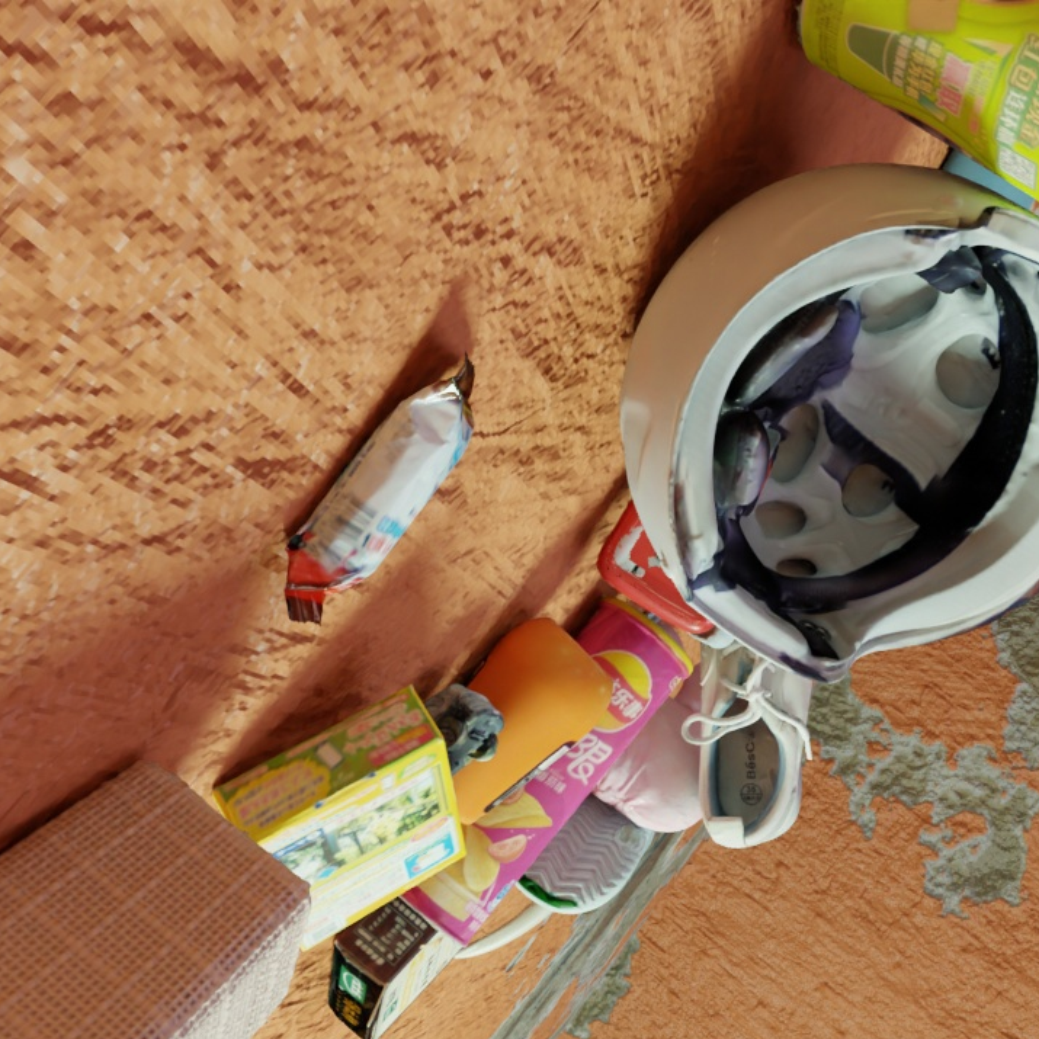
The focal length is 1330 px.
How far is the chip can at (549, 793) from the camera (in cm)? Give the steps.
Opposite edges: (659, 621), (431, 923)
True span across the line of sight ~ 22.3 cm
Span in the image = sqrt((659 - 431)**2 + (923 - 621)**2) = 378 px
Distance = focal length * true span / span in the image = 1330 * 22.3 / 378 = 78.5 cm
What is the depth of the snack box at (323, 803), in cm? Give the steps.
Opposite edges: (228, 820), (429, 711)
True span across the line of sight ~ 9.8 cm
Span in the image = sqrt((429 - 228)**2 + (820 - 711)**2) = 229 px
Distance = focal length * true span / span in the image = 1330 * 9.8 / 229 = 56.9 cm
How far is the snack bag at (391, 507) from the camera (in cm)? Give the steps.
Opposite edges: (473, 372), (288, 611)
True span across the line of sight ~ 10.1 cm
Span in the image = sqrt((473 - 288)**2 + (611 - 372)**2) = 302 px
Distance = focal length * true span / span in the image = 1330 * 10.1 / 302 = 44.5 cm
